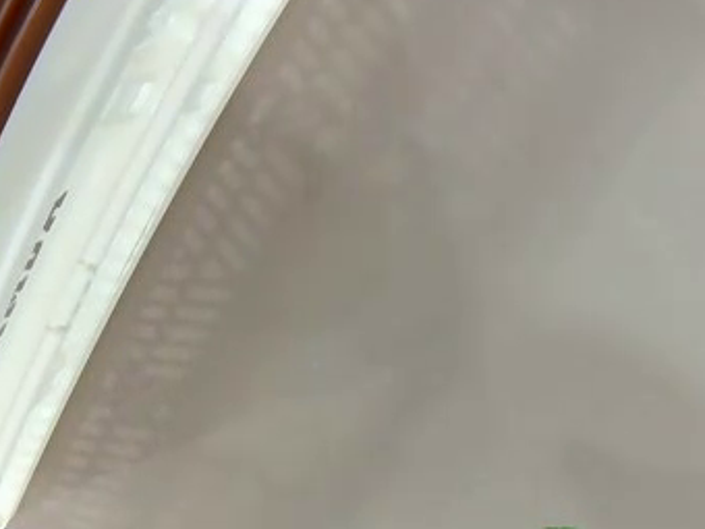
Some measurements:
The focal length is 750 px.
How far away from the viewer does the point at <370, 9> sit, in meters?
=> 0.303 m.
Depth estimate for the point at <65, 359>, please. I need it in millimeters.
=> 308 mm.
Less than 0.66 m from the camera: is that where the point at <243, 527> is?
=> Yep.
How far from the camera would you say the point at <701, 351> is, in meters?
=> 0.329 m.
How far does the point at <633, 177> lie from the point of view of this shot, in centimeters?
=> 31.3 cm.
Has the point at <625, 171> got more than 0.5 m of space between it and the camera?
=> Nope.
